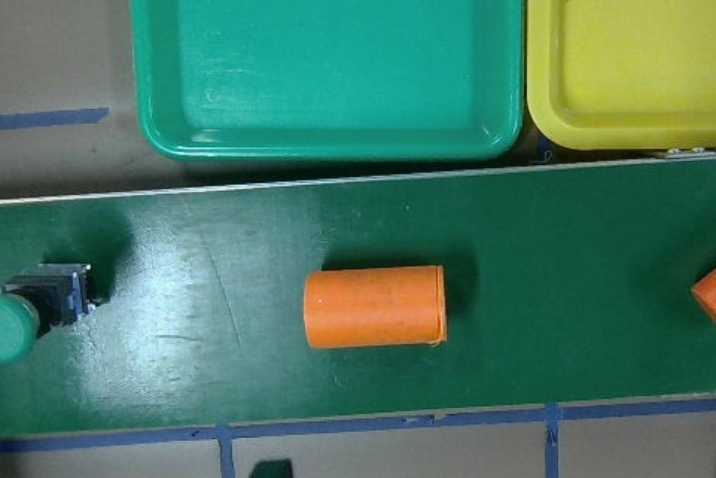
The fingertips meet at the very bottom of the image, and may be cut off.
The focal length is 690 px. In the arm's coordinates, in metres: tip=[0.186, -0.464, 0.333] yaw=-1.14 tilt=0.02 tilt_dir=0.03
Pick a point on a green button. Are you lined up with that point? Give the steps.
Green button: at (5, 319)
Spot straight below the gripper: (467, 274)
Offset right in the picture: about -0.250 m
Offset up in the picture: about -0.010 m
Picture right, in the arm's axes = (cos(yaw), sin(yaw)) = (cos(-1.14), sin(-1.14)) = (0.418, -0.909)
Picture up, in the arm's axes = (-sin(yaw), cos(yaw)) = (0.909, 0.418)
Move = offset right * picture right + offset up * picture up = -0.250 * (0.418, -0.909) + (-0.010) * (0.909, 0.418) = (-0.114, 0.223) m
Goal = tip + move = (0.186, -0.464) + (-0.114, 0.223) = (0.072, -0.241) m
Distance to move = sqrt((-0.114)^2 + 0.223^2) = 0.250 m
Lined up (within 0.02 m)? 0.250 >= 0.02, so no
